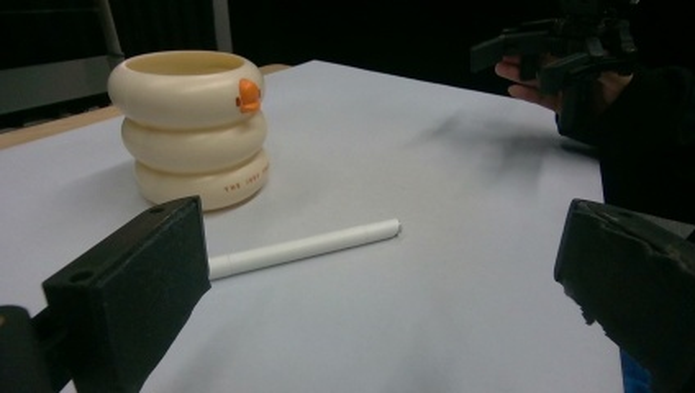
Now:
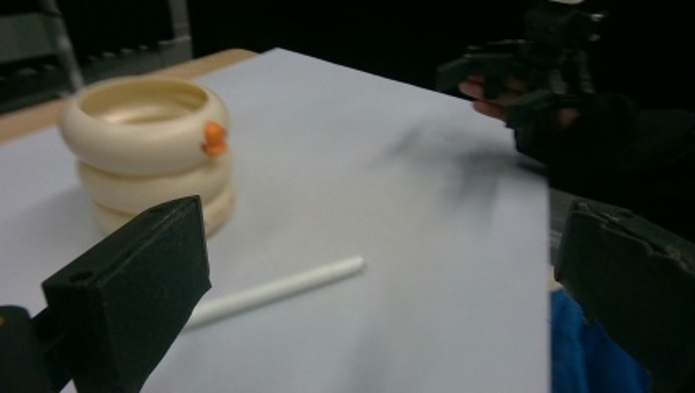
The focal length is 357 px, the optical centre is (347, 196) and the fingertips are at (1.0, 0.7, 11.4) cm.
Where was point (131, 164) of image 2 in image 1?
[171, 114]
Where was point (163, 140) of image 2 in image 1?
[201, 91]
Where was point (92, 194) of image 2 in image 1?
[135, 154]
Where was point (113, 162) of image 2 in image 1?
[154, 113]
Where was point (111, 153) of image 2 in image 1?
[153, 103]
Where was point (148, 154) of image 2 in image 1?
[186, 104]
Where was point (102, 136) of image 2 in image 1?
[146, 87]
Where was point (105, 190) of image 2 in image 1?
[147, 148]
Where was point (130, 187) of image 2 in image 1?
[170, 142]
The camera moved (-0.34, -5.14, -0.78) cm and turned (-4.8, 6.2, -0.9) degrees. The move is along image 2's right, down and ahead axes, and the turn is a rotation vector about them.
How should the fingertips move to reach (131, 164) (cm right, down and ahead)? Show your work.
In image 1: (171, 114)
Lens distortion: small
Corrected for the turn = (171, 114) rotated by (4.8, -6.2, 0.9) degrees = (117, 72)
Parallax in y = 72 - 164 = -92 px
Pixels from centre = 72 - 196 = -124 px
Depth = (focal length × move down - pixels from centre × move ahead) / parallax = (357 × (-5.14) - (-124) × (-0.78)) / (-92) = (-1834.98 - 96.72) / (-92) = -1931.7 / (-92) = 21.0 cm
Right of the camera = (x - centre x) × depth / focal length = (131 - 347) × 21.0 / 357 = -12.7 cm
Down from the camera = (y - centre y) × depth / focal length = (164 - 196) × 21.0 / 357 = -1.9 cm
Offset = (right, down, depth) - fingertips = (-12.7, -1.9, 21.0) - (1.0, 0.7, 11.4) = (-13.7, -2.6, 9.6) cm
Between the fingers? no
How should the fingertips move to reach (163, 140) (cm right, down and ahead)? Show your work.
In image 1: (201, 91)
Lens distortion: small
Corrected for the turn = (201, 91) rotated by (4.8, -6.2, 0.9) degrees = (150, 48)
Parallax in y = 48 - 140 = -92 px
Pixels from centre = 48 - 196 = -148 px
Depth = (focal length × move down - pixels from centre × move ahead) / parallax = (357 × (-5.14) - (-148) × (-0.78)) / (-92) = (-1834.98 - 115.44) / (-92) = -1950.42 / (-92) = 21.2 cm
Right of the camera ≈ -11.1 cm
Down from the camera ≈ -3.4 cm
Offset = (right, down, depth) - fingertips = (-11.1, -3.4, 21.2) - (1.0, 0.7, 11.4) = (-12.1, -4.1, 9.8) cm
Between the fingers? no
